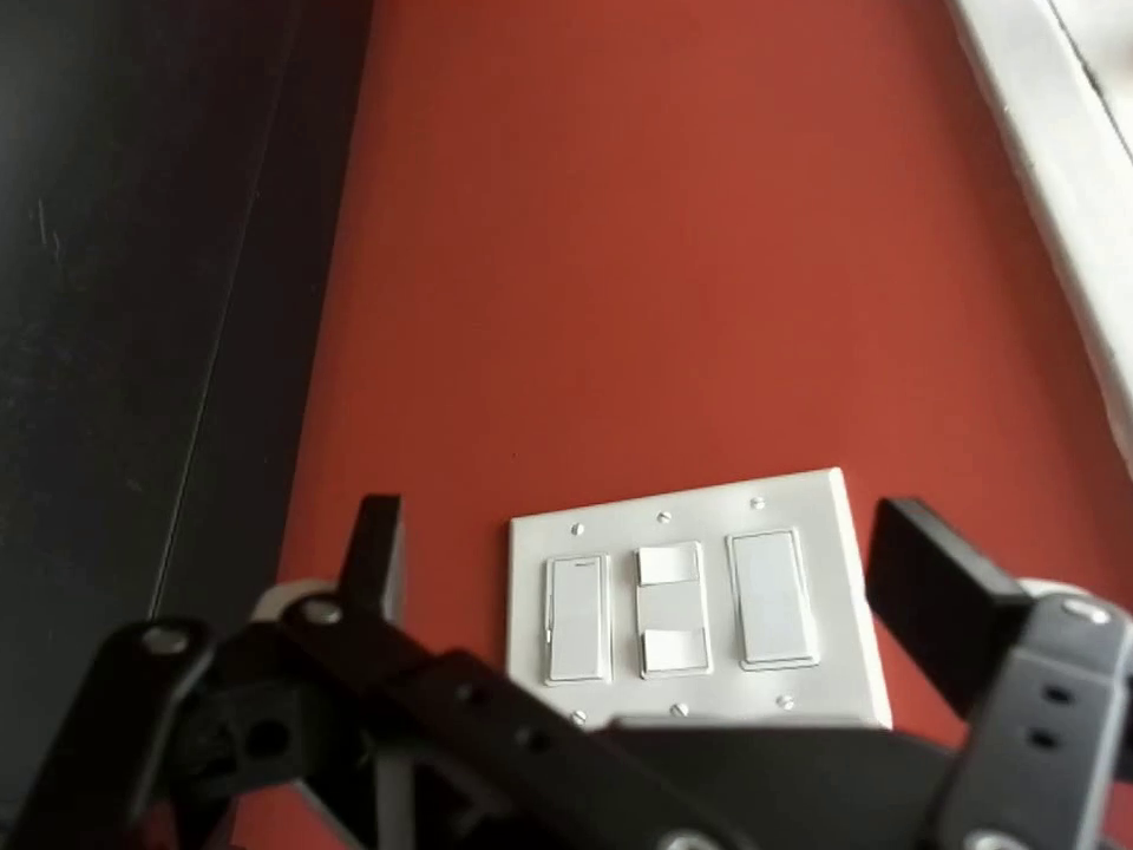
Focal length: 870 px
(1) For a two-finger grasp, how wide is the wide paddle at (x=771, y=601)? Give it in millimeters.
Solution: 29 millimeters
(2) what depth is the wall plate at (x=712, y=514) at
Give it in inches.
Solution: 16.6 inches
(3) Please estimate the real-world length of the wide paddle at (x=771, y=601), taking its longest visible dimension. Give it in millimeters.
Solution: 60 millimeters
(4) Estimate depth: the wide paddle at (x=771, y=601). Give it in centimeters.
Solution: 38.7 centimeters
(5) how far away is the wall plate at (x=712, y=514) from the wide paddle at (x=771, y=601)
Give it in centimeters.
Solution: 5.2 centimeters
